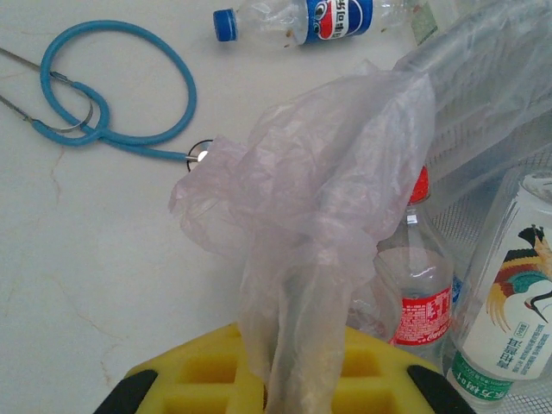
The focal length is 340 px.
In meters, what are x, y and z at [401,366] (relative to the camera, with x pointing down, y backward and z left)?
(0.031, -0.066, -0.025)

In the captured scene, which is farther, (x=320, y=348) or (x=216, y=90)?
(x=216, y=90)

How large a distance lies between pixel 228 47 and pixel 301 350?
0.39 meters

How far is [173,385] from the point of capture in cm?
6.1

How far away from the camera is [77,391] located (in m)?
0.30

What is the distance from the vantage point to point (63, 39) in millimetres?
351

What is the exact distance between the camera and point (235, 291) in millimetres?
337

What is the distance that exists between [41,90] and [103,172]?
0.11m

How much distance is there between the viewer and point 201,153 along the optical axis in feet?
1.15

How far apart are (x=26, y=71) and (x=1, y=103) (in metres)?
0.04

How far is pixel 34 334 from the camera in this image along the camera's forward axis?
0.30m

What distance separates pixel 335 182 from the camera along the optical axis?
0.09 metres

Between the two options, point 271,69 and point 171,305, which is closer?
point 171,305

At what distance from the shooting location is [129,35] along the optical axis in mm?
372

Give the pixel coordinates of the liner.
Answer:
(328,172)

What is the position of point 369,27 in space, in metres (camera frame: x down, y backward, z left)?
(-0.205, -0.385, -0.106)

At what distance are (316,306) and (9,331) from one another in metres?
0.35
